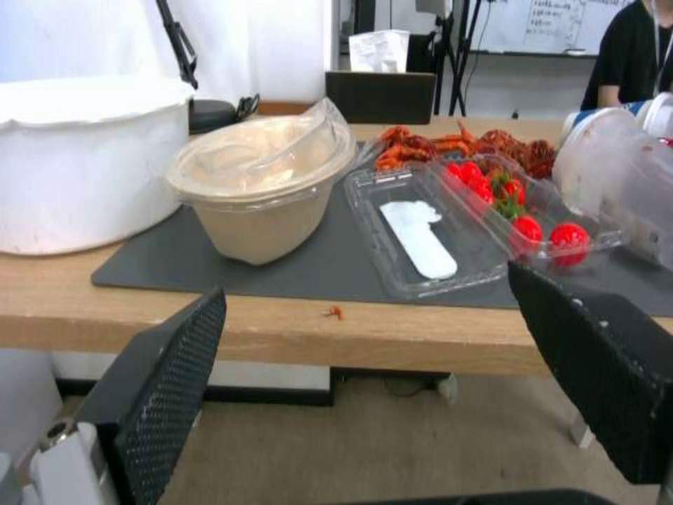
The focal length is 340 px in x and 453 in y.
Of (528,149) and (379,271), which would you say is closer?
(379,271)

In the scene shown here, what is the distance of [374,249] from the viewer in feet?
1.00

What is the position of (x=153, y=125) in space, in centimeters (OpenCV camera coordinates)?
(-15.7, -8.6, 30.2)

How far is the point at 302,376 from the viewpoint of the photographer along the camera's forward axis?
1.17 m

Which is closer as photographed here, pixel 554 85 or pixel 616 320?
pixel 616 320

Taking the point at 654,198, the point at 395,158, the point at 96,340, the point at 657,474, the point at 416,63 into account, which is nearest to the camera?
the point at 657,474

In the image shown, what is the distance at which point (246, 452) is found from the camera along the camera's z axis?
3.474 ft

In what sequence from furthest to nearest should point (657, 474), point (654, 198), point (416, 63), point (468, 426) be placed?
point (416, 63) → point (468, 426) → point (654, 198) → point (657, 474)

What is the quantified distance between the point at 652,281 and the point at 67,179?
487 millimetres

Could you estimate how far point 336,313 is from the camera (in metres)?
0.25

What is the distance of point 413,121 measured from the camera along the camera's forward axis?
735 millimetres

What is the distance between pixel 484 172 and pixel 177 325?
1.456 ft

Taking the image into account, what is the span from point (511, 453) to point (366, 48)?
39.12 inches

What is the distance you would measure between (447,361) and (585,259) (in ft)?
0.50

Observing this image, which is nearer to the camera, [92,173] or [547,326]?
[547,326]

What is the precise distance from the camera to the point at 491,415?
117.7 cm

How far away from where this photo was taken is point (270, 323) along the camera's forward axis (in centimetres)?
23.9

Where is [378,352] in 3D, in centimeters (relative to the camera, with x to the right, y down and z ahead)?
(3.1, 4.8, 23.3)

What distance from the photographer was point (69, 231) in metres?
0.29

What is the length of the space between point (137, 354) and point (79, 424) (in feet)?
0.06

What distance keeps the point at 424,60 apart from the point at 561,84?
1318mm

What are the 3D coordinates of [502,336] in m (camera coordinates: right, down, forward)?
(0.114, 0.040, 0.231)

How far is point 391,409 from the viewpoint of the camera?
1184mm
